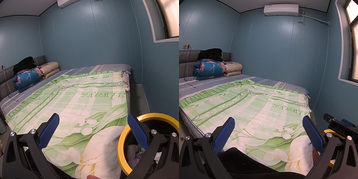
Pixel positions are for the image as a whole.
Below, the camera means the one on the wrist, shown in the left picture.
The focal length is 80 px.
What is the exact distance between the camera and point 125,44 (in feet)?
4.55

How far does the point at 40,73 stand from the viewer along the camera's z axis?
159.6 cm

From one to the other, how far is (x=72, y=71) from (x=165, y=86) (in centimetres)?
167.3

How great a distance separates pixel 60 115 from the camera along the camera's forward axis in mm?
511

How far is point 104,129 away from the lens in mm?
345

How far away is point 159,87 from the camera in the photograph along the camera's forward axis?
2.053ft

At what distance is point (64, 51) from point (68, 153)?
2207mm

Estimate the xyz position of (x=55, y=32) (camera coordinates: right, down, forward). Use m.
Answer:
(-0.965, -1.564, 1.813)

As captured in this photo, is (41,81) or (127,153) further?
(41,81)

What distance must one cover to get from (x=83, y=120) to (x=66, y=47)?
79.37 inches

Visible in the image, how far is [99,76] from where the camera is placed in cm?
97.0

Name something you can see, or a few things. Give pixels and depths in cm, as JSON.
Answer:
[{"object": "bed", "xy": [25, 95], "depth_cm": 106.0}]

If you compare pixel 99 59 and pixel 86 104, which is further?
pixel 99 59

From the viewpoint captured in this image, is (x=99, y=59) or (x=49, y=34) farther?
(x=49, y=34)

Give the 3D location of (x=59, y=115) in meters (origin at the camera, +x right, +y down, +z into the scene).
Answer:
(-0.195, 0.167, 0.506)

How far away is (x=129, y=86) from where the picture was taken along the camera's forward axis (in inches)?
29.20

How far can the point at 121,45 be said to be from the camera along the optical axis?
142.6 cm

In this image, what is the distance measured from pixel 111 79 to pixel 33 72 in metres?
1.51
